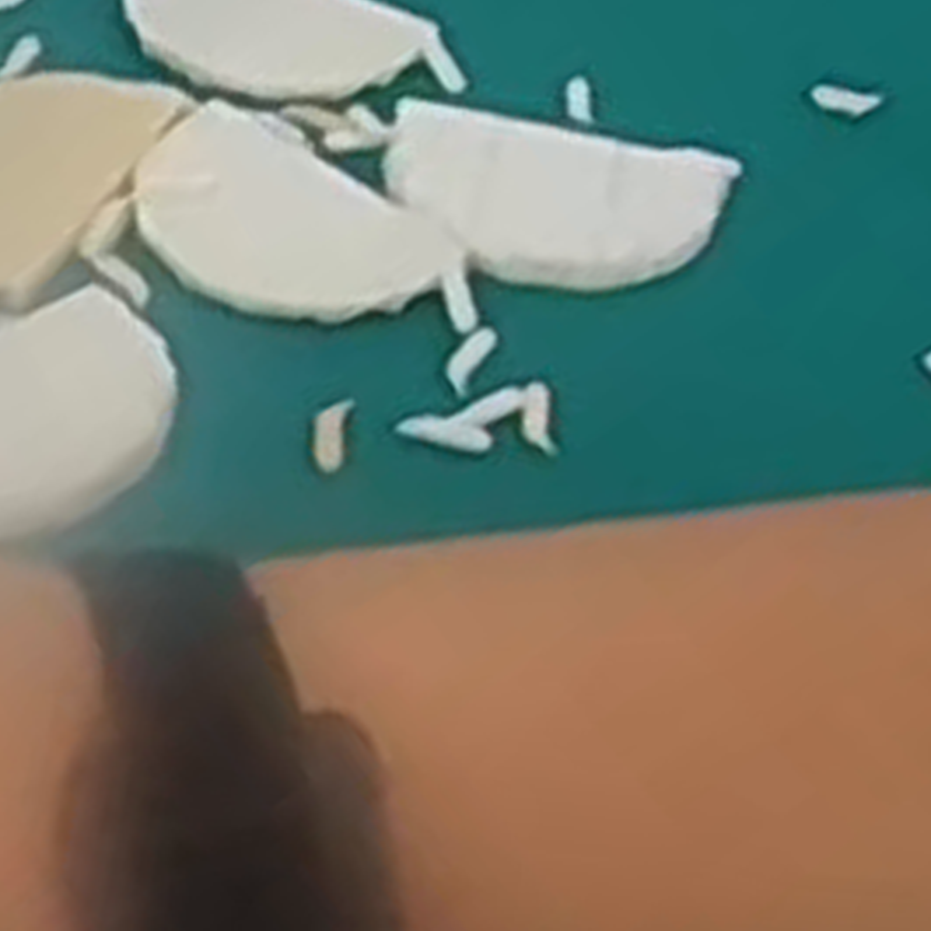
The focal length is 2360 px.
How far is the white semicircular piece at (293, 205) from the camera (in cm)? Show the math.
Opposite edges: (152, 147), (399, 308)
Physical size ≈ 5.8 cm
Apparent size = √((399 − 152)² + (308 − 147)²) = 295 px
Distance from the camera = focal length × physical size / apparent size = 2360 × 5.8 / 295 = 46.4 cm
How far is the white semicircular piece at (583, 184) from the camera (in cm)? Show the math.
Opposite edges: (383, 176), (712, 235)
Physical size ≈ 6.7 cm
Apparent size = √((712 − 383)² + (235 − 176)²) = 334 px
Distance from the camera = focal length × physical size / apparent size = 2360 × 6.7 / 334 = 47.3 cm
